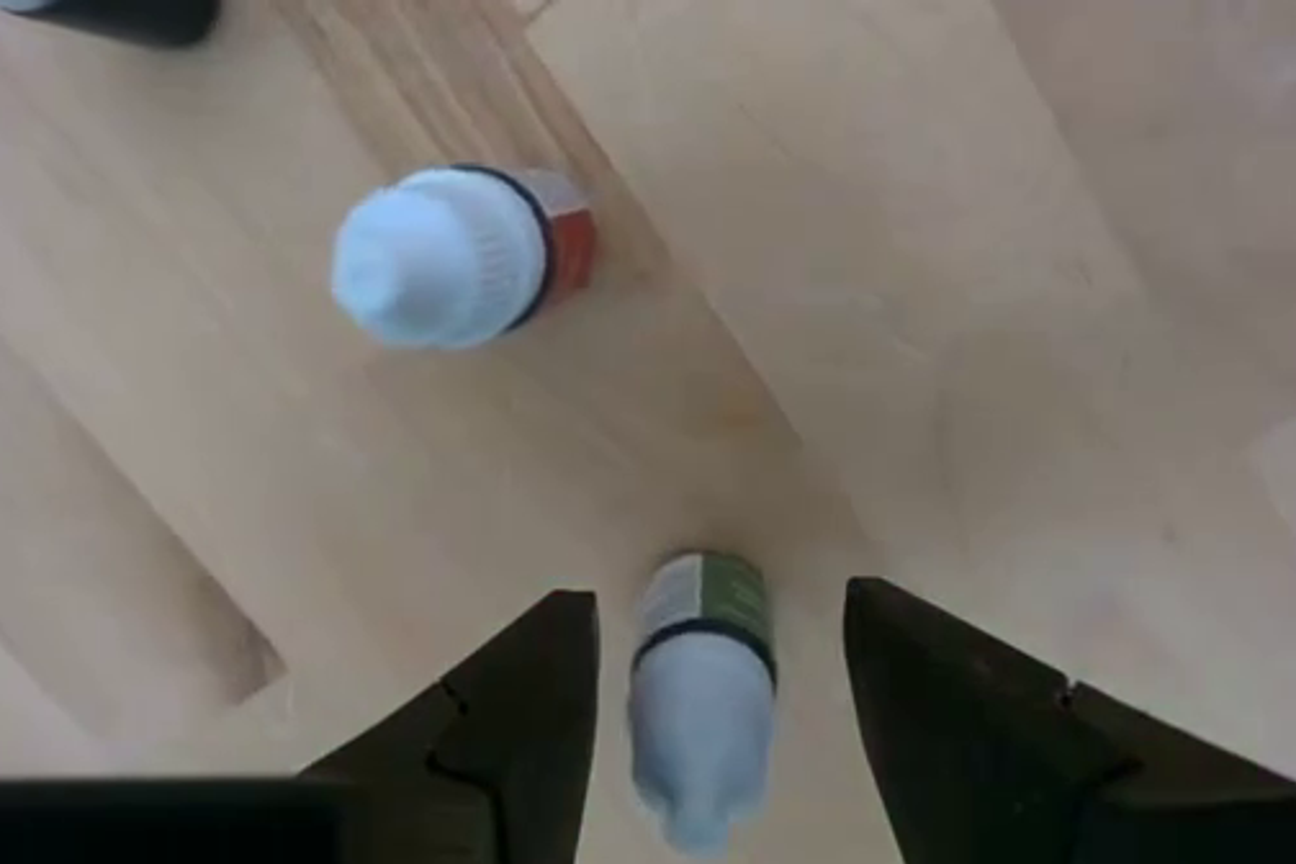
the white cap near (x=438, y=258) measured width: 2.2 cm
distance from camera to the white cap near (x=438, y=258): 7.7 cm
